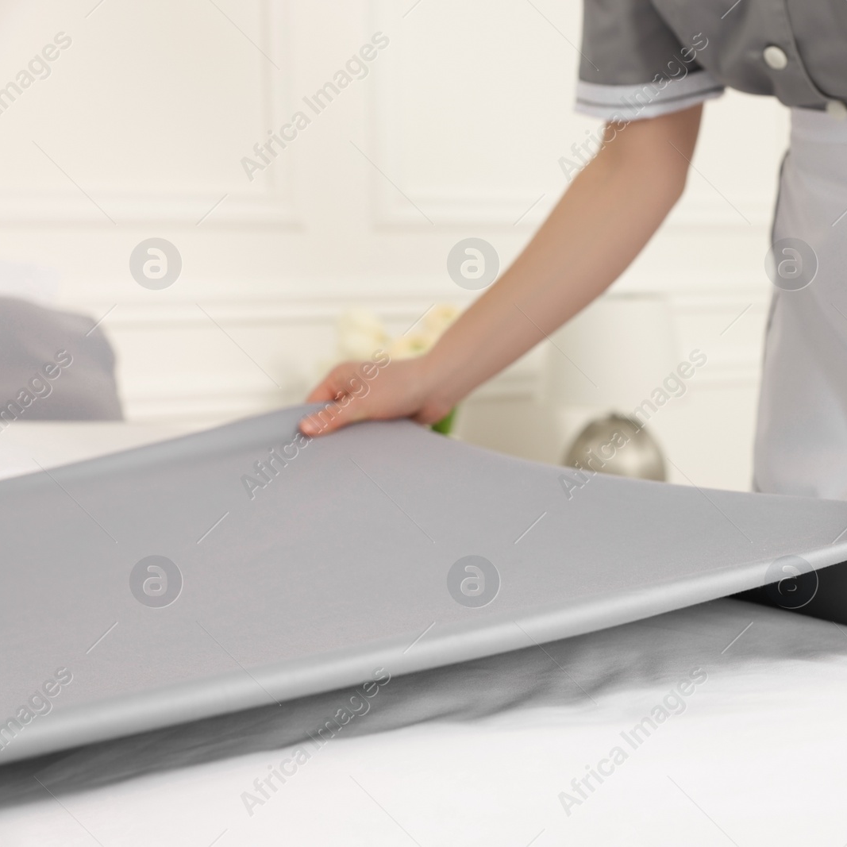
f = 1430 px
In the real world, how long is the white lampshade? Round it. 27 cm
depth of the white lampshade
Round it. 251 cm
